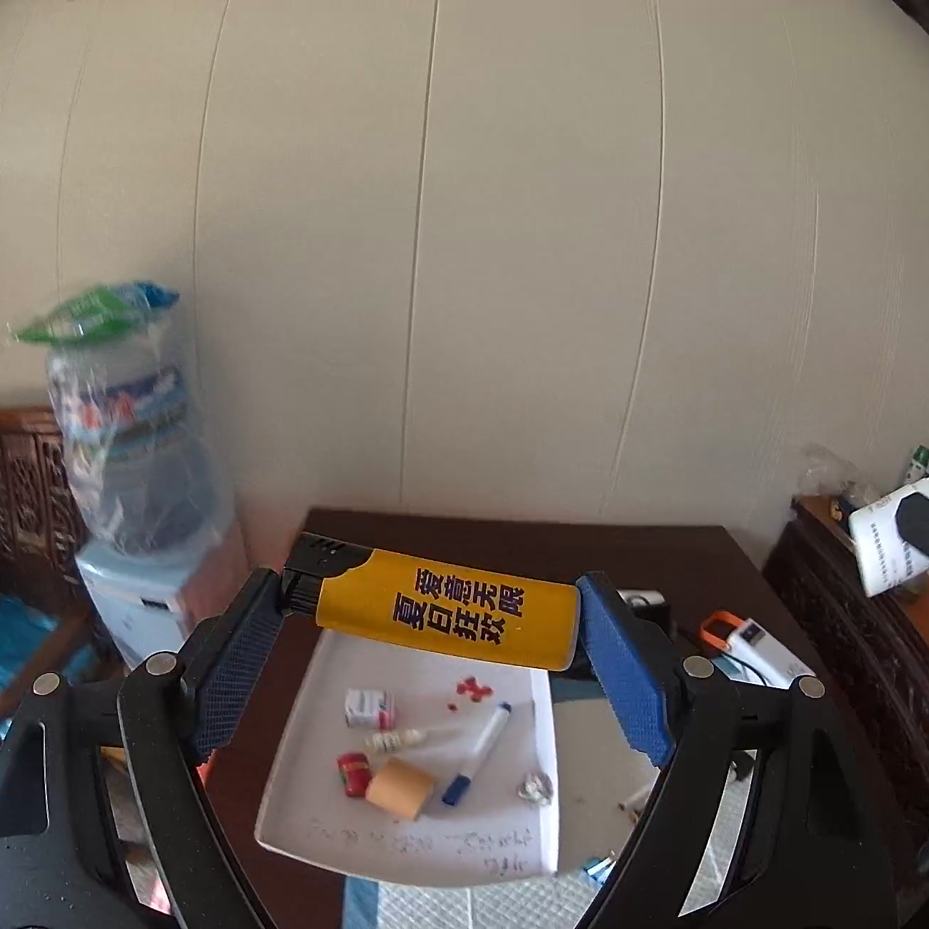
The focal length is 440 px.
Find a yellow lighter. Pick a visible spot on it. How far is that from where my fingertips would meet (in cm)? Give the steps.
Where the fingertips would meet: pixel (426, 582), depth ~ 13.1 cm
Yellow lighter: pixel (411, 601), depth ~ 10.3 cm
Ahead = object depth - fingertip depth = 10.3 - 13.1 = -2.8 cm
Right of the fingertips ~ -0.4 cm
Down from the fingertips ~ -0.2 cm
Straight-line distance = sqrt(ahead**2 + right**2 + down**2) = sqrt((-2.8)**2 + (-0.4)**2 + (-0.2)**2) = 2.8 cm
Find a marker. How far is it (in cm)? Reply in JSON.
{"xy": [494, 727], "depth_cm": 39.3}
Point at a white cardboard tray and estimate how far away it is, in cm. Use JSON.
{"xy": [482, 840], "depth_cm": 28.5}
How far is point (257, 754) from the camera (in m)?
0.35
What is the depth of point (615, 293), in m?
0.63
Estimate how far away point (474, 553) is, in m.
0.68
